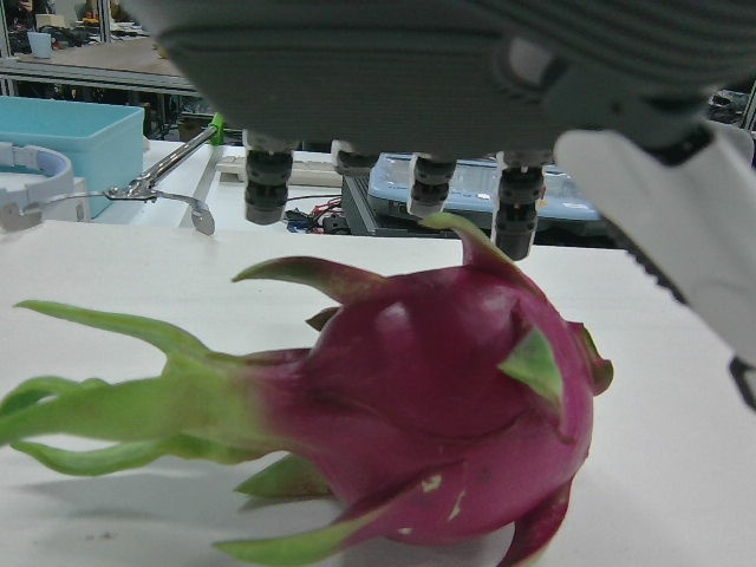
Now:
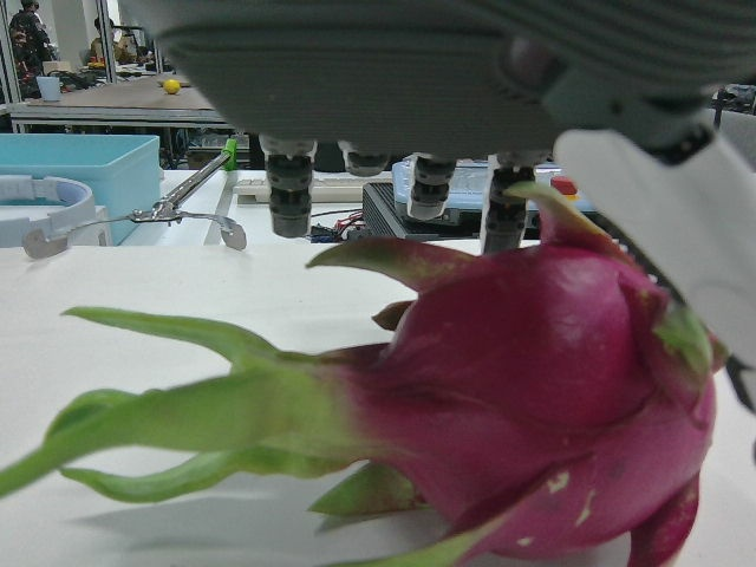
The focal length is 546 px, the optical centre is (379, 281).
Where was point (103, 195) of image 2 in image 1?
[83, 167]
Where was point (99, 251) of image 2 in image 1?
[72, 226]
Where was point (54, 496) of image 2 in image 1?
[5, 464]
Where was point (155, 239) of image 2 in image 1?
[130, 215]
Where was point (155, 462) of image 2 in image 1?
hidden
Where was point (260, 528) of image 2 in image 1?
[189, 504]
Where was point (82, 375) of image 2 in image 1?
[42, 350]
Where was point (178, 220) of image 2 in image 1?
[153, 199]
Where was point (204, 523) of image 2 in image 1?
[139, 497]
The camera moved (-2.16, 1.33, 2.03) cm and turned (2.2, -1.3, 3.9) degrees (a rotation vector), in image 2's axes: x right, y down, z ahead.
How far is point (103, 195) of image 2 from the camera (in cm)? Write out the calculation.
In image 1: (83, 167)
Lens distortion: small
Without the rotation = (83, 167) rotated by (-2.2, 1.3, -3.9) degrees = (94, 209)
Disparity in y = 209 - 195 = 14 px
Pixels from centre = 209 - 281 = -72 px
Depth = (focal length · move down - pixels from centre · move ahead) / disparity = (546 · 1.33 - (-72) · 2.03) / 14 = (726.18 - (-146.16)) / 14 = 872.34 / 14 = 62.3 cm
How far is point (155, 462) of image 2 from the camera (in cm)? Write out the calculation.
In image 1: hidden, so can't triangulate
Depth ≈ 22.0 cm
